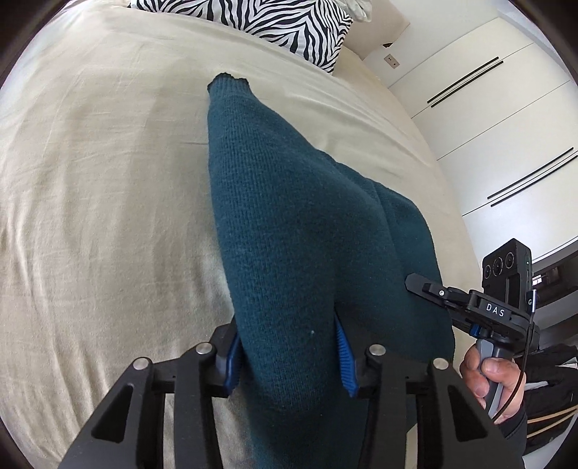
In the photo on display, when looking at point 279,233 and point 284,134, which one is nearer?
point 279,233

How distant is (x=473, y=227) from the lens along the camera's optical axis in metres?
1.118

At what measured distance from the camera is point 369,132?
0.339 m

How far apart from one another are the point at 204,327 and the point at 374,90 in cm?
90.3

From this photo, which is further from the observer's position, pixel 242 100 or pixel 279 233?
pixel 242 100

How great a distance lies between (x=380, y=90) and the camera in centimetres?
72.1

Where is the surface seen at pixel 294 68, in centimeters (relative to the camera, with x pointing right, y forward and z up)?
(0.9, 30.1, 32.7)

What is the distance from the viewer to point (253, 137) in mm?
102

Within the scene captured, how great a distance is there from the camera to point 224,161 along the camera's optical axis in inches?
3.86

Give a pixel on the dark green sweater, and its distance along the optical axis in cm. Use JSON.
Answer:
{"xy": [300, 231], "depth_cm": 9.9}

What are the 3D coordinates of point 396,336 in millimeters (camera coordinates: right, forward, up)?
(80, 142, -65)

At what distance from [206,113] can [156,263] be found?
0.428 feet

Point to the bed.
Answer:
(101, 180)

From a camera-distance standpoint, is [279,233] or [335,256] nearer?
[279,233]

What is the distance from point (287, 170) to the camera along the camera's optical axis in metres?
0.104

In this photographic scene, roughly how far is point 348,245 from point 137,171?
135mm

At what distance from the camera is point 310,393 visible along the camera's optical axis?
0.079 metres

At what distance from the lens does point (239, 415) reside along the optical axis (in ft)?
0.300

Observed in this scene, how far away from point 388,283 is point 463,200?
157.9cm
